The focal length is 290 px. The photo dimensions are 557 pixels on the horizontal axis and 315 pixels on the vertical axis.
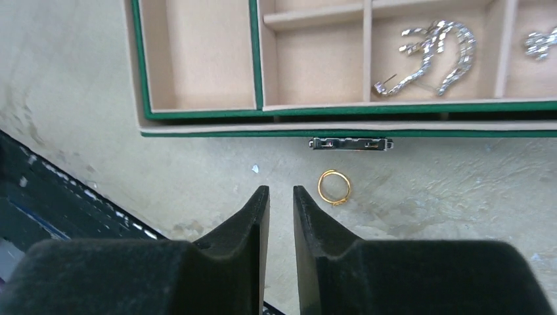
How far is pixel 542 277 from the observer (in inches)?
6.49

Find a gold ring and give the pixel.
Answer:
(334, 187)

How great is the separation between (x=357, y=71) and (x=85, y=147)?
0.805 ft

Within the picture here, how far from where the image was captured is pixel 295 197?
12.4 centimetres

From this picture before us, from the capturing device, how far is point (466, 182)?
0.167m

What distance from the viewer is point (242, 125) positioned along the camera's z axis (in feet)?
0.439

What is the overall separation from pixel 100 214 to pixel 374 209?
0.788ft

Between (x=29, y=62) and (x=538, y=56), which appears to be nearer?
(x=538, y=56)

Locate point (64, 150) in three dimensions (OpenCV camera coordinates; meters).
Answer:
(-0.204, -0.011, 0.262)

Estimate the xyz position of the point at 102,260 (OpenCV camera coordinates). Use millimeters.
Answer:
(-21, 11, 33)

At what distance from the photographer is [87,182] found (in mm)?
261

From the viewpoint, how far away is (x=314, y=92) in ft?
0.459

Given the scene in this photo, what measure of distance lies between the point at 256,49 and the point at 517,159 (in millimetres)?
153

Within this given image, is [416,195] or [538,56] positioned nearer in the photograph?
[538,56]

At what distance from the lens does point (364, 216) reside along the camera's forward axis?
18.9cm

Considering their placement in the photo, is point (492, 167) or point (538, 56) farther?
point (492, 167)

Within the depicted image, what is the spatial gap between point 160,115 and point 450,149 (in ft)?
0.540

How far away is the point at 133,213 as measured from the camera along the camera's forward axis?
0.251m
